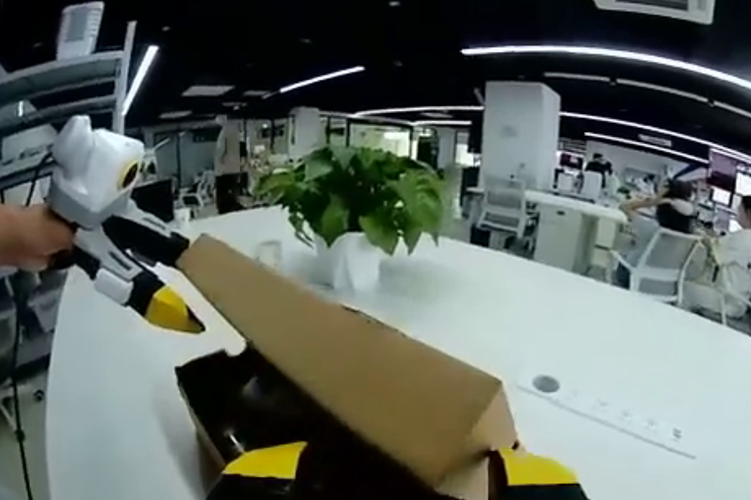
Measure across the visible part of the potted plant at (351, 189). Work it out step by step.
Actual size ≈ 24.1 cm
Edge pixels: (322, 147), (394, 251)
Apparent size = √((394 - 322)² + (251 - 147)²) = 126 px
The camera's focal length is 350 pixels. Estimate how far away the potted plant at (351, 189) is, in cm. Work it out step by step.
Depth = focal length × actual size / apparent size = 350 × 24.1 / 126 = 66.9 cm
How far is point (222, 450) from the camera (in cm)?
21.3
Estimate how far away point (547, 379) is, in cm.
45.2
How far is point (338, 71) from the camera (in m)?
4.61
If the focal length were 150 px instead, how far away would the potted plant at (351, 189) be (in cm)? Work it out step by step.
Depth = focal length × actual size / apparent size = 150 × 24.1 / 126 = 28.7 cm
